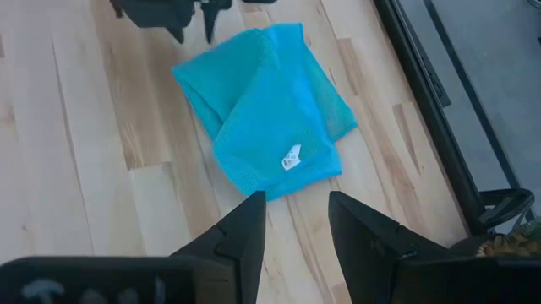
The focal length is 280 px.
pointing line of jaws within 35 mm of the white tag
Return JSON. Answer: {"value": false}
Could you work out how far sideways the hand needs to shift to line up with the turquoise towel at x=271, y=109 in mm? Return JSON. Use signs: + is right. Answer: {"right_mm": -11}
How far is the white tag in front of your fingers, counting only the direction they point in mm? Return JSON. Answer: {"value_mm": 202}
Tell me the distance between the camera and the turquoise towel. Measure in mm. Return JSON. Answer: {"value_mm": 331}
